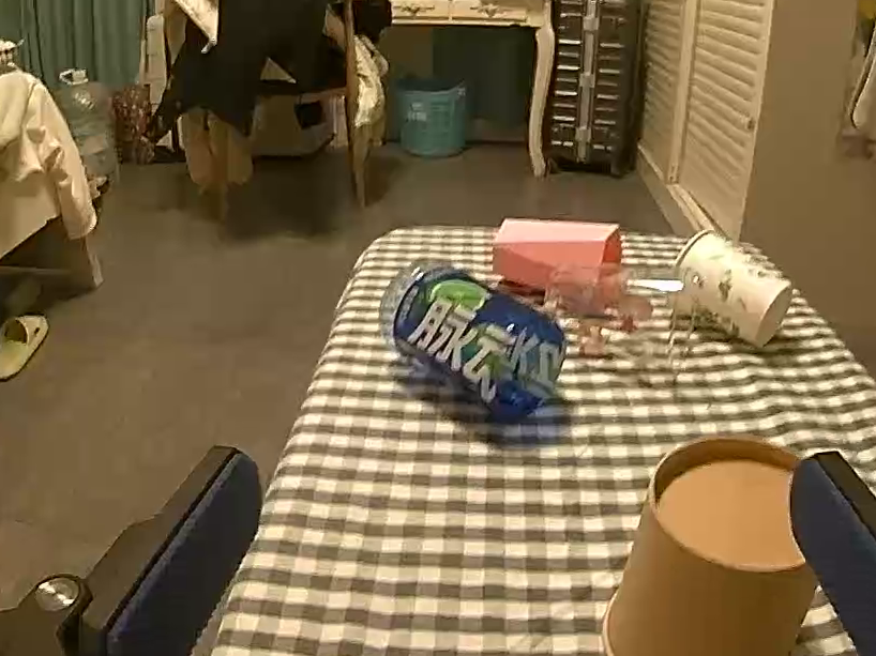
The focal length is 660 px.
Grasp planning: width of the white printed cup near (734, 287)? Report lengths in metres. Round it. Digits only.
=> 0.06
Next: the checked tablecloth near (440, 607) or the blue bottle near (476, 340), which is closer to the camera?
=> checked tablecloth
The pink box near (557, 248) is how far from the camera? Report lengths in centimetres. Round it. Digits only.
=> 52
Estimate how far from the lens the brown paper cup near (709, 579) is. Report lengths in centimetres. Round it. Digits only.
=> 19
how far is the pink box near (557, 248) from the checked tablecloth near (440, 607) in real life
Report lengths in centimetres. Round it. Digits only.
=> 31
